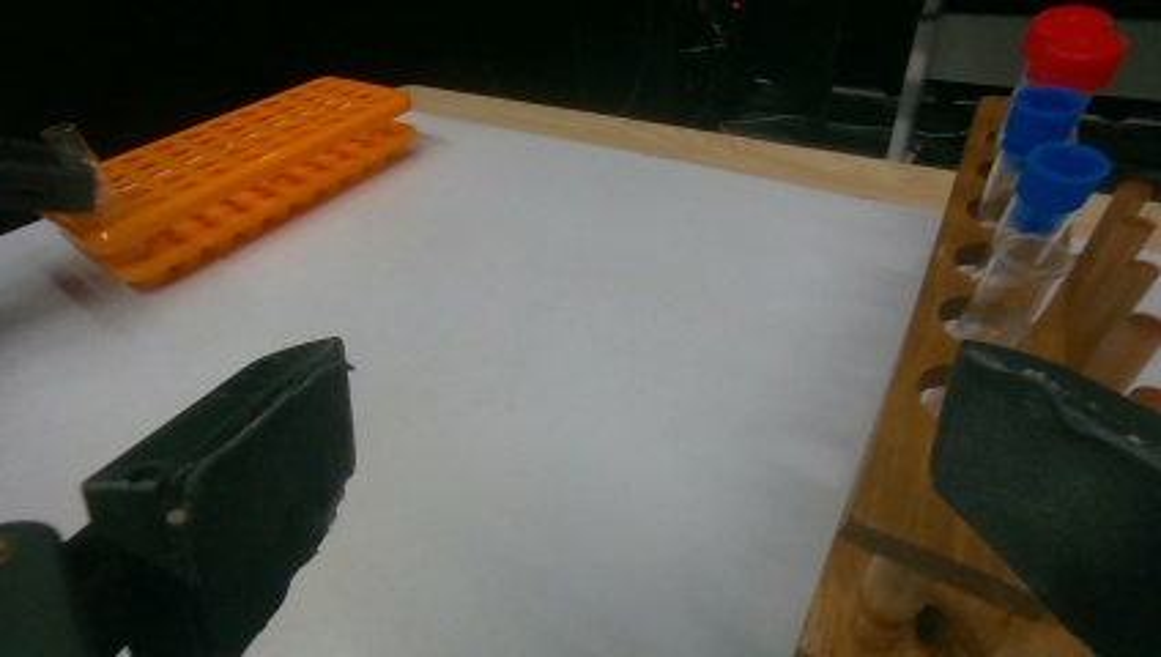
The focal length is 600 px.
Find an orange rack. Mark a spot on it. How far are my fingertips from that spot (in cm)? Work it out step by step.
Where the fingertips would meet: pixel (626, 373), depth ≈ 11.2 cm
Orange rack: pixel (214, 184), depth ≈ 38.0 cm
Ahead = object depth − fingertip depth = 38.0 − 11.2 = 26.8 cm
Right of the fingertips ≈ -24.3 cm
Down from the fingertips ≈ -10.1 cm
Total distance = √(ahead² + right² + down²) = √(26.8² + (-24.3)² + (-10.1)²) = 37.6 cm
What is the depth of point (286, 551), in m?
0.070
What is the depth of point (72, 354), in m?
0.334
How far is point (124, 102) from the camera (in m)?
0.811
